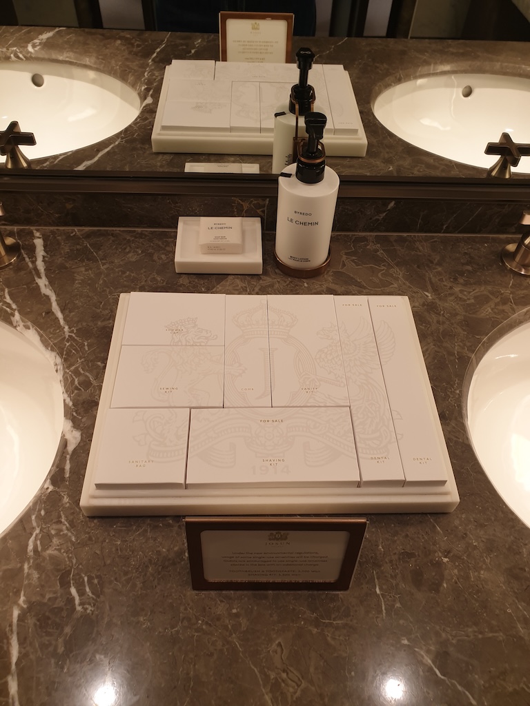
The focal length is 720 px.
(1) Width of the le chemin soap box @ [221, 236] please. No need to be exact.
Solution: 0.05m.
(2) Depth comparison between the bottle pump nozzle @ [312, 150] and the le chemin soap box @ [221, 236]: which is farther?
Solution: The le chemin soap box.
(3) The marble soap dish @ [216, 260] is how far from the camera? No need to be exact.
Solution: 0.80m.
